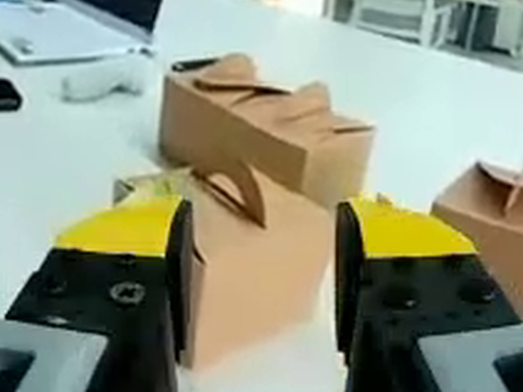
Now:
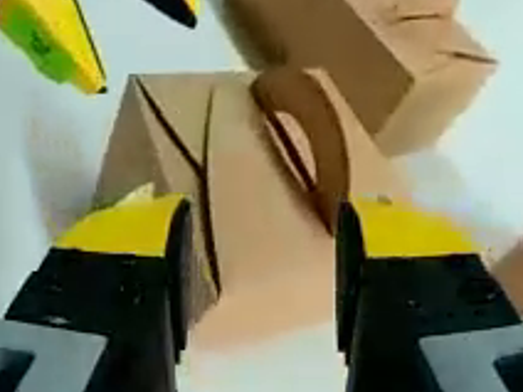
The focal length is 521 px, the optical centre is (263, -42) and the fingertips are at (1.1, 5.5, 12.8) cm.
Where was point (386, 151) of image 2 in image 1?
[315, 201]
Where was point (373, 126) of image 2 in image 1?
[295, 189]
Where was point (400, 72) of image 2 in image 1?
[296, 150]
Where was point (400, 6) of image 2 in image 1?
[285, 110]
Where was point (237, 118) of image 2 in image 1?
[186, 186]
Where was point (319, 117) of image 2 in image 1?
[243, 177]
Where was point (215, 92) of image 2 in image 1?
[168, 178]
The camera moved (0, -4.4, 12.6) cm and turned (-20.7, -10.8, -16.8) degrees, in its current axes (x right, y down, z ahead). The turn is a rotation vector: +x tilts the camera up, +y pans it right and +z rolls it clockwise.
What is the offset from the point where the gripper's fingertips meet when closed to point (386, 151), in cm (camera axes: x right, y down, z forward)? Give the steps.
In image 1: (315, 201)
Lens distortion: too large to triangulate
Depth by eye ≈ 30.5 cm
Right of the camera ≈ 7.7 cm
Down from the camera ≈ 12.2 cm
From the fingertips = (right, down, depth) − fingertips = (7.7, 12.2, 30.5) − (1.1, 5.5, 12.8) = (6.6, 6.7, 17.7) cm
Between the fingers? no
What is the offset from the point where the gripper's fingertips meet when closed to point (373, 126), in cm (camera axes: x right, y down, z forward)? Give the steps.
In image 1: (295, 189)
Lens distortion: too large to triangulate
Depth by eye ≈ 28.4 cm
Right of the camera ≈ 6.4 cm
Down from the camera ≈ 9.7 cm
From the fingertips = (right, down, depth) − fingertips = (6.4, 9.7, 28.4) − (1.1, 5.5, 12.8) = (5.3, 4.2, 15.6) cm
Between the fingers? no
